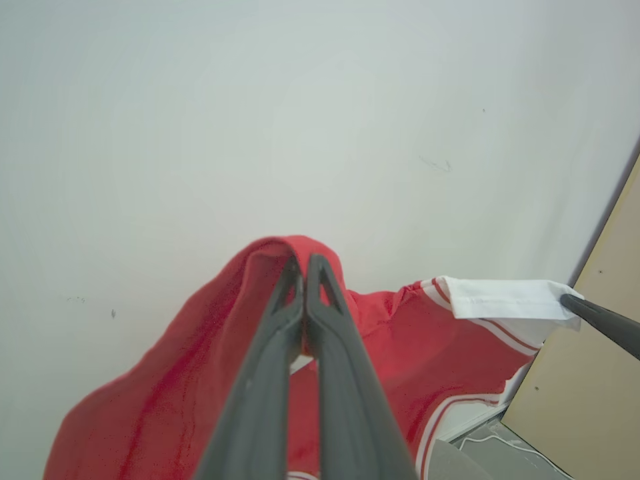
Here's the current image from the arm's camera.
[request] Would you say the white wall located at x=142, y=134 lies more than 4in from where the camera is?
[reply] yes
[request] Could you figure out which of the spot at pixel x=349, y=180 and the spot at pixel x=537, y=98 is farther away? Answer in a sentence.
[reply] The spot at pixel x=537, y=98, it's more distant.
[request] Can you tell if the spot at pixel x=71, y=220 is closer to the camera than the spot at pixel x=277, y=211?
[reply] yes
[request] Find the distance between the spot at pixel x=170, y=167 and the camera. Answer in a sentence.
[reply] It's about 10in away.
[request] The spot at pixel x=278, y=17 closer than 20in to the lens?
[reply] yes
